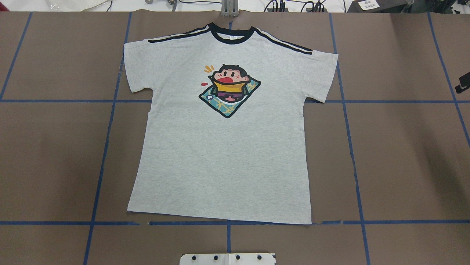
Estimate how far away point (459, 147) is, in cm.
85.4
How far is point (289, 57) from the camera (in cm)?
96.6
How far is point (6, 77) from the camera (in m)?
0.926
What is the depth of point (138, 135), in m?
0.854
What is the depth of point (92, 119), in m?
0.868
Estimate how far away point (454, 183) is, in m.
0.811
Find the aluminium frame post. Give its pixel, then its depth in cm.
(229, 7), 98.7 cm
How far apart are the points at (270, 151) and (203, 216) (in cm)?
28.7
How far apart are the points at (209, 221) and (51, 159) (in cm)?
54.3
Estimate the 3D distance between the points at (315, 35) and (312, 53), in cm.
10.2
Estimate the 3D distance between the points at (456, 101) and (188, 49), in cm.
97.9
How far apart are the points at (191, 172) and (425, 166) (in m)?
0.749
